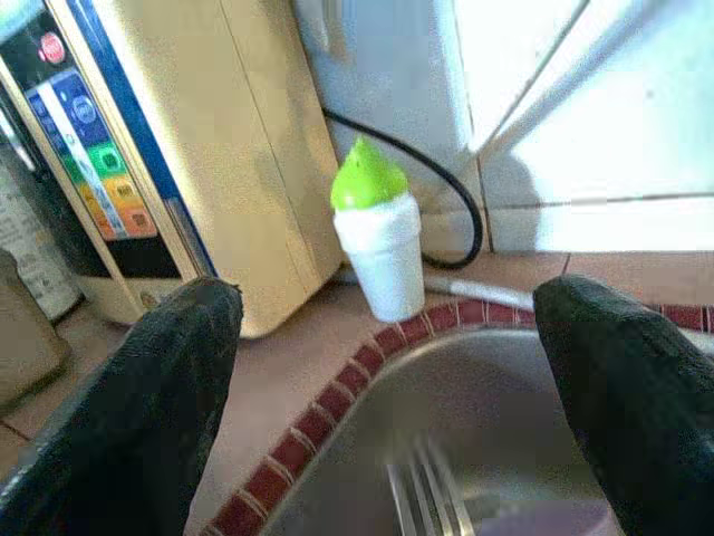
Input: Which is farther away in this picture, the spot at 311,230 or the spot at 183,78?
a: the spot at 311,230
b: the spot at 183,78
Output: a
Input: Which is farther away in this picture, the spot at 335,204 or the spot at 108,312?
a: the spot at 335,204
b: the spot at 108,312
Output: b
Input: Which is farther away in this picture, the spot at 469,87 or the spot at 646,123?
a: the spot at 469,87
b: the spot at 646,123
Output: a
